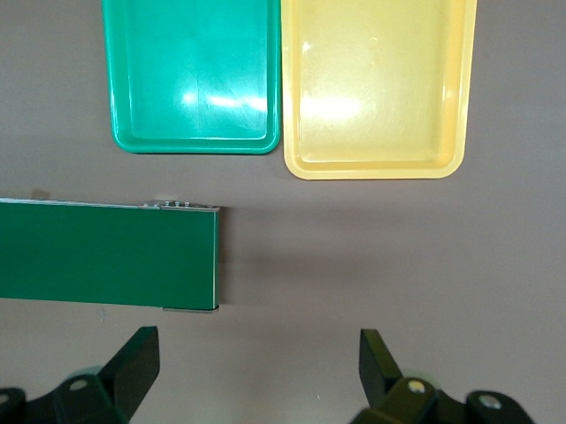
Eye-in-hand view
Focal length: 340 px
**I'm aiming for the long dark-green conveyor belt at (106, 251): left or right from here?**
From what I can see, left.

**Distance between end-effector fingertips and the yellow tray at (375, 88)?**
approx 17.7 in

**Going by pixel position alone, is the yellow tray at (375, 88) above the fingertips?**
Yes.

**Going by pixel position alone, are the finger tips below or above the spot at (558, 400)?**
The finger tips appear above the spot at (558, 400) in the photo.

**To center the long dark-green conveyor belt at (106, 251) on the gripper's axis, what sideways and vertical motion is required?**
Move the gripper 9.7 in left and 1.3 in down.

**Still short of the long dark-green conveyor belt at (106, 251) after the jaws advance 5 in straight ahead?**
Yes

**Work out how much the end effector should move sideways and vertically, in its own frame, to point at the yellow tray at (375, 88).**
The alignment correction needed for the yellow tray at (375, 88) in the gripper's frame is 5.9 in right and 8.1 in up.

